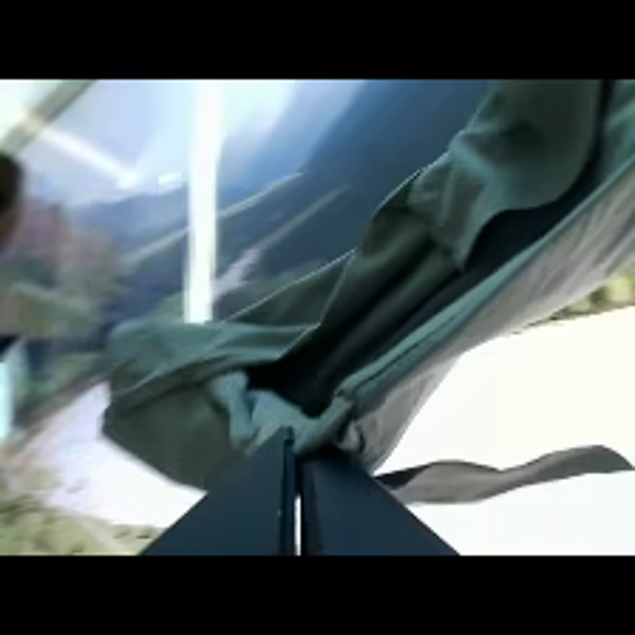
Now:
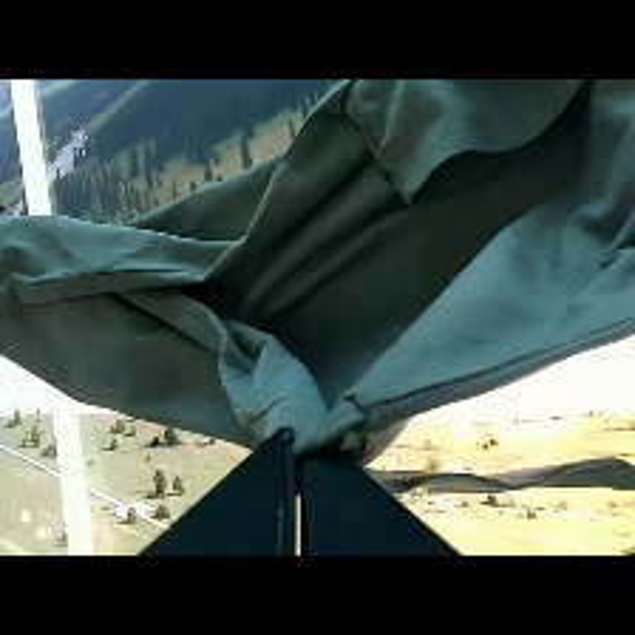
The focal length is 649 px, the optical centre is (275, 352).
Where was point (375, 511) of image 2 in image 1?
on the gripper
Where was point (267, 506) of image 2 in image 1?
on the gripper
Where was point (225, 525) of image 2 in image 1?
on the gripper
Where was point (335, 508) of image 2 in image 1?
on the gripper
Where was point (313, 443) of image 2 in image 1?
on the gripper
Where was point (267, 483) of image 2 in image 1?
on the gripper
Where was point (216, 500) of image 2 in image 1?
on the gripper
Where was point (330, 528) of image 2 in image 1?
on the gripper
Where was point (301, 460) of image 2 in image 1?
on the gripper
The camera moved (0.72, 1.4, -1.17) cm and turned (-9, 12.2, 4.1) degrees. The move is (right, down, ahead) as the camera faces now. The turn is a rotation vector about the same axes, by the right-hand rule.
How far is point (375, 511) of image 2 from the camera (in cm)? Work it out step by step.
Same point in image 1: it moves with the camera, so can't triangulate
Depth by eye ≈ 11.6 cm
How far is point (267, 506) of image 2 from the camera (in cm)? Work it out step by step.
Same point in image 1: it moves with the camera, so can't triangulate
Depth by eye ≈ 11.8 cm
